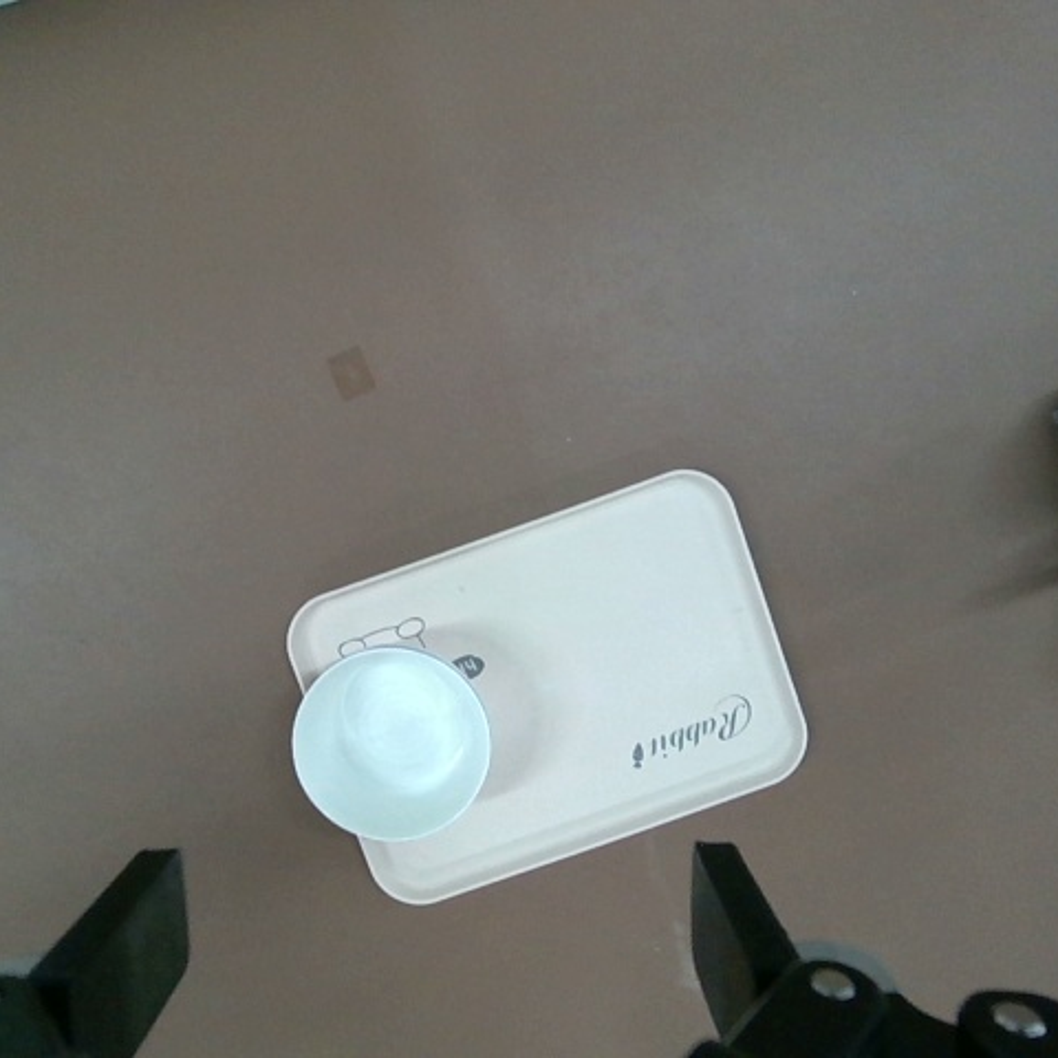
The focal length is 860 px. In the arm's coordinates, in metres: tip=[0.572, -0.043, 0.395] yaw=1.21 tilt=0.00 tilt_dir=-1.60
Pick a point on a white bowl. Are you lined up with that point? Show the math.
White bowl: pixel (389, 728)
Spot straight below the gripper: (484, 579)
Gap right in the image ≈ -0.063 m
Gap up in the image ≈ -0.093 m
Image right, in the arm's axes = (cos(yaw), sin(yaw)) = (cos(1.21), sin(1.21)) = (0.353, 0.936)
Image up, in the arm's axes = (-sin(yaw), cos(yaw)) = (-0.936, 0.353)
Move = gap right × image right + gap up × image up = -0.063 × (0.353, 0.936) + (-0.093) × (-0.936, 0.353) = (0.065, -0.092) m
New position = tip + move = (0.572, -0.043) + (0.065, -0.092) = (0.637, -0.135) m
Distance to move = √(0.065² + (-0.092)²) = 0.113 m
Lined up (within 0.02 m)? 0.113 ≥ 0.02, so no
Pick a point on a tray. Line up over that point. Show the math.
Tray: pixel (609, 629)
Spot straight below the gripper: (484, 579)
Gap right in the image ≈ 0.081 m
Gap up in the image ≈ -0.034 m
Image right, in the arm's axes = (cos(yaw), sin(yaw)) = (cos(1.21), sin(1.21)) = (0.353, 0.936)
Image up, in the arm's axes = (-sin(yaw), cos(yaw)) = (-0.936, 0.353)
Move = gap right × image right + gap up × image up = 0.081 × (0.353, 0.936) + (-0.034) × (-0.936, 0.353) = (0.060, 0.064) m
New position = tip + move = (0.572, -0.043) + (0.060, 0.064) = (0.632, 0.021) m
Distance to move = √(0.060² + 0.064²) = 0.088 m
Already lined up (within 0.02 m)? 0.088 ≥ 0.02, so no
